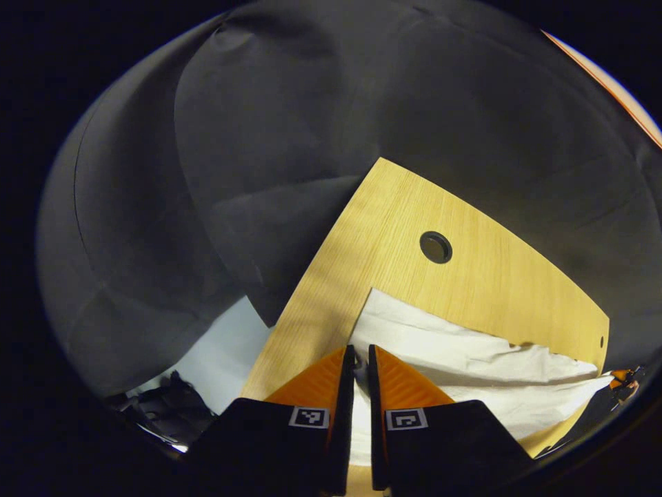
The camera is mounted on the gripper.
Between point (301, 122) and the white trousers located at (475, 359), the lens is nearest to the white trousers located at (475, 359).
Between point (248, 129) and point (473, 103), the lens is nearest to point (473, 103).
Between point (316, 366) and point (508, 339), the lens is nearest to point (316, 366).
Between point (458, 102) and point (289, 231), the lens is nearest to point (458, 102).
From point (301, 122) to point (248, 129) it is eight centimetres.
In the real scene, point (508, 339) and the white trousers located at (475, 359) are separated by nine centimetres, point to point.
